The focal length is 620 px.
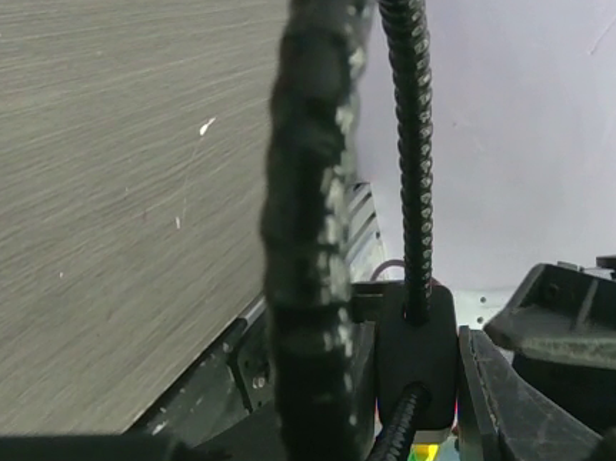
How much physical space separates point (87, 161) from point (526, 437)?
1.202 ft

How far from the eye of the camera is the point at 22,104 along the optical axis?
359mm

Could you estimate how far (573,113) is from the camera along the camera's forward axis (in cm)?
71.1

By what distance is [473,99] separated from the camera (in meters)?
0.75

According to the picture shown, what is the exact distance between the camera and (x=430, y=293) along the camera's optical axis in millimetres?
128

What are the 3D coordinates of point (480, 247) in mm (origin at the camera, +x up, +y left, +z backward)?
(-23, -237, -819)

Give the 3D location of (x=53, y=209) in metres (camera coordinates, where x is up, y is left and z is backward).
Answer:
(0.011, 0.137, -0.371)

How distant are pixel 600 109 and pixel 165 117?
0.51 m

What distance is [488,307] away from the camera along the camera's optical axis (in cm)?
83.0

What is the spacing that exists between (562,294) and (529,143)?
568mm

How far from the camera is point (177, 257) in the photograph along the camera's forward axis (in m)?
0.47

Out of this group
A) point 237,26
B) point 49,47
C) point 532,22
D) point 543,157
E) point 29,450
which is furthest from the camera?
point 543,157

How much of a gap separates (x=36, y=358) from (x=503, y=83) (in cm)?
58.9

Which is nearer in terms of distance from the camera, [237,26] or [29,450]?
[29,450]

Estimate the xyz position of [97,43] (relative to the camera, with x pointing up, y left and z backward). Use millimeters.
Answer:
(115, 125, -413)

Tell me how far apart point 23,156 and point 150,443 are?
1.159ft

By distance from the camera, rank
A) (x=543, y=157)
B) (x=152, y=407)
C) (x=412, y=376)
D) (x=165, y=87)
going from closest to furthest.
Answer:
(x=412, y=376) → (x=152, y=407) → (x=165, y=87) → (x=543, y=157)

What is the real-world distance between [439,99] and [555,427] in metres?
0.73

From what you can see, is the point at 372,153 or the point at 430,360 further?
the point at 372,153

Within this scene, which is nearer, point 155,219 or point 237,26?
point 155,219

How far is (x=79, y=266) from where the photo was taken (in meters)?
0.38

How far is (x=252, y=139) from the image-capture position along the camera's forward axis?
57.7 centimetres

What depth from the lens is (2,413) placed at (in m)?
0.33
